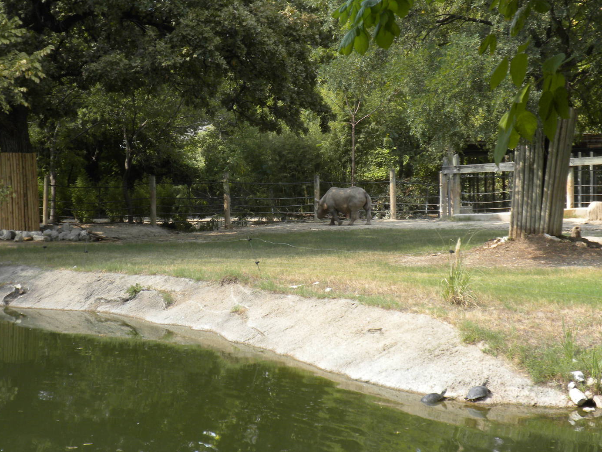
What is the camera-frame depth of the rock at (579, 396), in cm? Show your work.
Edge pixels: (569, 388), (585, 404)
Actual span across the line of sight: about 21.7 cm
Span in pixels = sqrt((585 - 569)^2 + (404 - 388)^2) = 23 px
Focal length: about 1210 px
Distance = focal length * actual span / span in pixels = 1210 * 21.7 / 23 = 1141.6 cm
